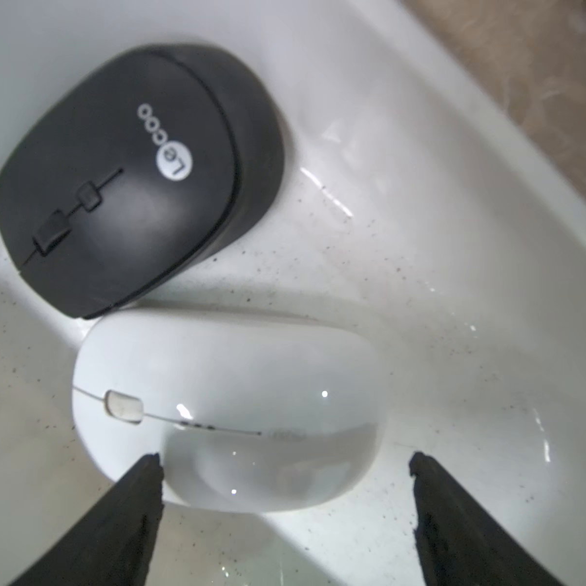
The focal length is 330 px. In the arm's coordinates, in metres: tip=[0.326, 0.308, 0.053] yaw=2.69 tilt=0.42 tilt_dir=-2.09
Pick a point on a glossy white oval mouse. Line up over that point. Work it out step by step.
Glossy white oval mouse: at (229, 387)
Going straight down, the gripper lands at: (288, 466)
Error right in the picture ≈ -0.019 m
Error up in the picture ≈ 0.022 m
Picture right, in the arm's axes = (cos(yaw), sin(yaw)) = (cos(2.69), sin(2.69)) = (-0.900, 0.436)
Picture up, in the arm's axes = (-sin(yaw), cos(yaw)) = (-0.436, -0.900)
Move = error right × picture right + error up × picture up = -0.019 × (-0.900, 0.436) + 0.022 × (-0.436, -0.900) = (0.008, -0.028) m
Target = tip + move = (0.326, 0.308) + (0.008, -0.028) = (0.334, 0.280) m
Length of the move = √(0.008² + (-0.028)²) = 0.029 m
Lined up to begin with (within 0.02 m)? 0.029 ≥ 0.02, so no
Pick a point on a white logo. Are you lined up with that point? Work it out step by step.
White logo: at (174, 161)
Going straight down, the gripper lands at: (288, 466)
Error right in the picture ≈ -0.033 m
Error up in the picture ≈ 0.085 m
Picture right, in the arm's axes = (cos(yaw), sin(yaw)) = (cos(2.69), sin(2.69)) = (-0.900, 0.436)
Picture up, in the arm's axes = (-sin(yaw), cos(yaw)) = (-0.436, -0.900)
Move = error right × picture right + error up × picture up = -0.033 × (-0.900, 0.436) + 0.085 × (-0.436, -0.900) = (-0.007, -0.091) m
Target = tip + move = (0.326, 0.308) + (-0.007, -0.091) = (0.319, 0.217) m
Length of the move = √((-0.007)² + (-0.091)²) = 0.091 m
Lined up (within 0.02 m)? 0.091 ≥ 0.02, so no
